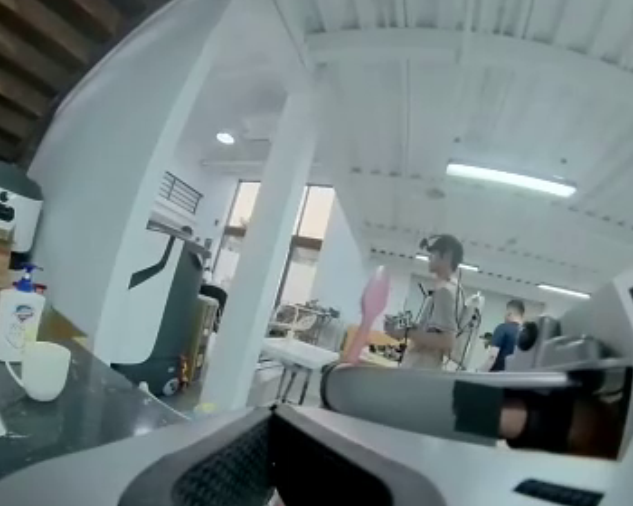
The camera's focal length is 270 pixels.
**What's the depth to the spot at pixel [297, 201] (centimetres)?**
183.8

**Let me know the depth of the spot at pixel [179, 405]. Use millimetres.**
1374

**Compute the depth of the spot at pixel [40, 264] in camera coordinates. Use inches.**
40.6

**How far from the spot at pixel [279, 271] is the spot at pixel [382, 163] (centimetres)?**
209.1

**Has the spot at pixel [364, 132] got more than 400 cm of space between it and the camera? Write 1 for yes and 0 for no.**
0

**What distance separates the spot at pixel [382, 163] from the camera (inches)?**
124.3

